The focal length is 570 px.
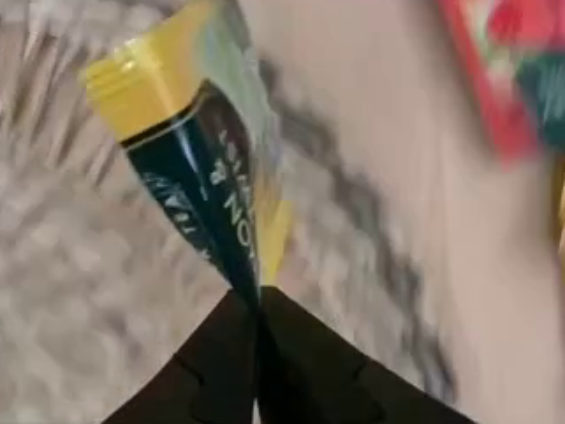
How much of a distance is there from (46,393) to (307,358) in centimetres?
10.8

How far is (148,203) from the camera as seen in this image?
0.167 meters

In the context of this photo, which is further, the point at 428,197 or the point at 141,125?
the point at 428,197

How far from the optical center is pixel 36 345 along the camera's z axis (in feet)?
0.510

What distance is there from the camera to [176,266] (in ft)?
0.536

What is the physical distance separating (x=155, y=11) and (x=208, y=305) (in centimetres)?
9.5

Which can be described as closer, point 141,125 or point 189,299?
point 141,125

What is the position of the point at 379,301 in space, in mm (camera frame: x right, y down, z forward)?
(27, 26, 167)

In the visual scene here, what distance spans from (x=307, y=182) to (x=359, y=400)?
0.367ft

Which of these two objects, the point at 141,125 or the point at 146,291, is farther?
the point at 146,291

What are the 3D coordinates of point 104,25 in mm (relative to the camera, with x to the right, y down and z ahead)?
(-57, -60, 176)

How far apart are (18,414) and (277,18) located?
0.143 meters

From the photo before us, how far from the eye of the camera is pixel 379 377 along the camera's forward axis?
0.232ft

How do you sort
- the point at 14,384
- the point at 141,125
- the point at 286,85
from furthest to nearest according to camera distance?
the point at 286,85, the point at 14,384, the point at 141,125

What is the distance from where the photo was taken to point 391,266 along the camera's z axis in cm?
17.0

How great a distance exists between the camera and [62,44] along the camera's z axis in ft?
0.572

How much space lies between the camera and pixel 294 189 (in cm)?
17.2

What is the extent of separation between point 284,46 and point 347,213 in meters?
0.057

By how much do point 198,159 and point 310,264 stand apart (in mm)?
92

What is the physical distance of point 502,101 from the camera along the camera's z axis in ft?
0.591

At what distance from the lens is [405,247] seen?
0.171 m

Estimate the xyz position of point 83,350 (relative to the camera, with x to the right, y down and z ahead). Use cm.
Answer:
(-5.7, 4.0, 15.6)

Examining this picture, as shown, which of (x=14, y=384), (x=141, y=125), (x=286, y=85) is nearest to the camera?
(x=141, y=125)
